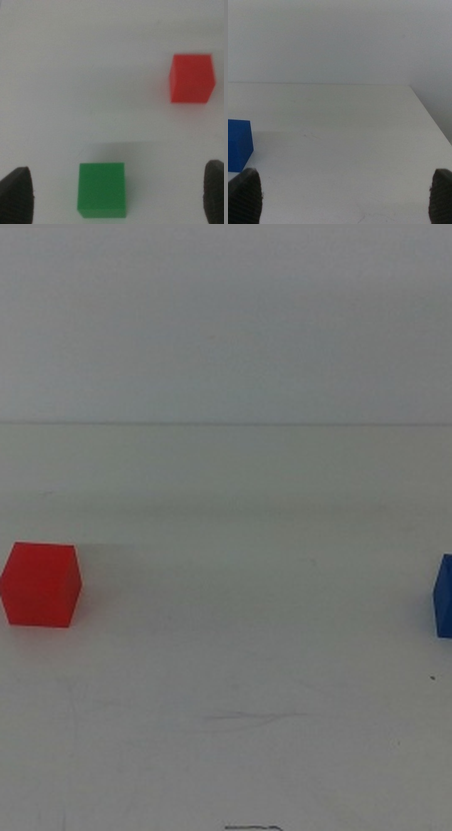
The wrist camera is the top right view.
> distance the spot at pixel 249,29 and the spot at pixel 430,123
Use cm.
Estimated: 40.5 cm.
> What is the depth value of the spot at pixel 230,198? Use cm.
I'd say 8.8 cm.
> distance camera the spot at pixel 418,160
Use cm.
Maybe 40.7 cm.
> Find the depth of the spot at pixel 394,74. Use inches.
25.6 in from the camera.
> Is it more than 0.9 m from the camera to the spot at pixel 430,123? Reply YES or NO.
NO
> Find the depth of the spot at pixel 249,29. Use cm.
The spot at pixel 249,29 sits about 58.5 cm away.
